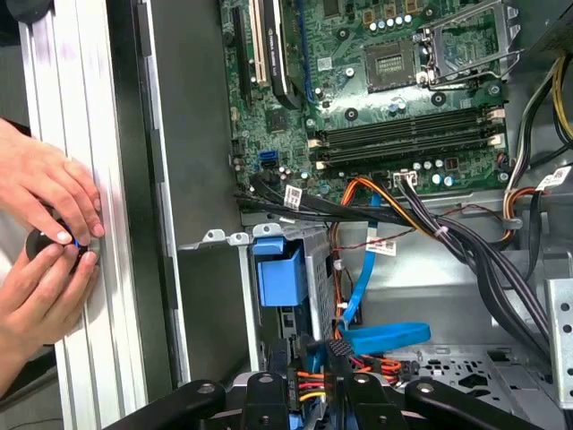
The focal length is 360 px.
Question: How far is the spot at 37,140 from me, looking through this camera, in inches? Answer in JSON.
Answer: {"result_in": 17.1}

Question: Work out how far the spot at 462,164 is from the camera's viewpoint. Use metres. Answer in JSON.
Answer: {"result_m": 0.300}

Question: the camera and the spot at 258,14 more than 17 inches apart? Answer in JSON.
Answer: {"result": false}

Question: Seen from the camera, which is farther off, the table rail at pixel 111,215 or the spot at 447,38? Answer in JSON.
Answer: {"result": "table rail at pixel 111,215"}

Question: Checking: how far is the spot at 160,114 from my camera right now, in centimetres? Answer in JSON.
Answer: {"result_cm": 21.1}

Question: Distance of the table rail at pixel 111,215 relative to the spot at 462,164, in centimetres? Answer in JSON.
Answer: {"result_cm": 38.6}

